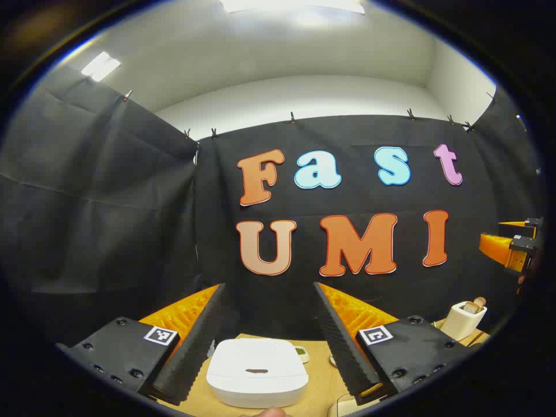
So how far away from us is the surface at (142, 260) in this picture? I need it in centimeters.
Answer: Around 63.3 cm.
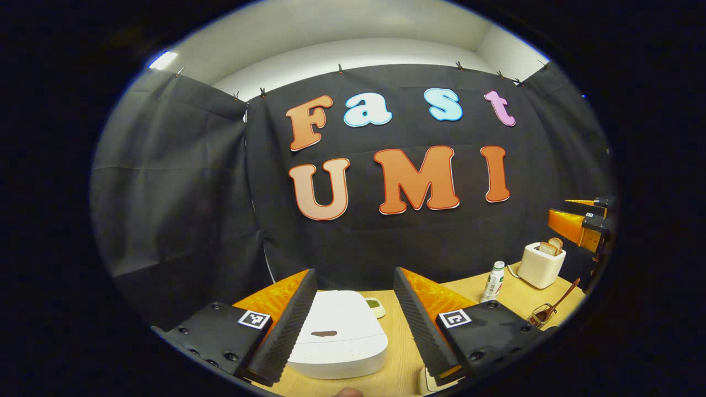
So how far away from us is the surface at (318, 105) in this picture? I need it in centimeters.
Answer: Around 83.1 cm.
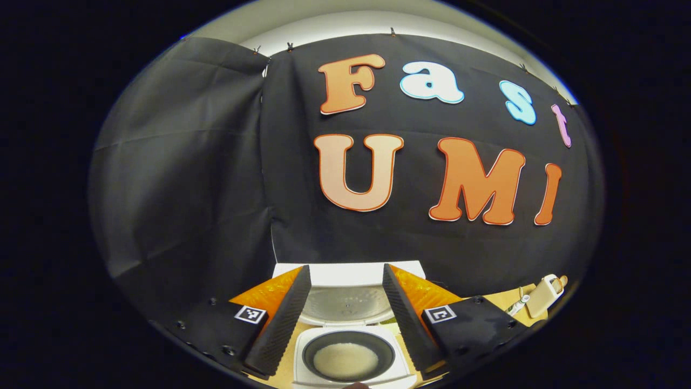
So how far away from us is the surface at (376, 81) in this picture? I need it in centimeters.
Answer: Around 50.2 cm.
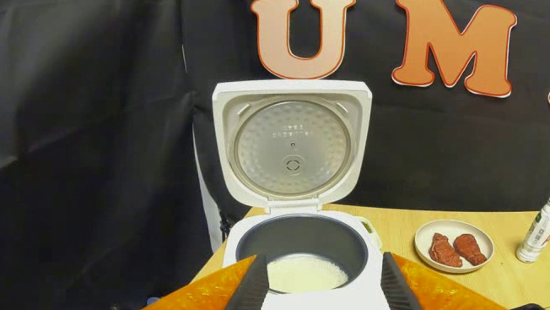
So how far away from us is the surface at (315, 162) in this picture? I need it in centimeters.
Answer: Around 44.9 cm.
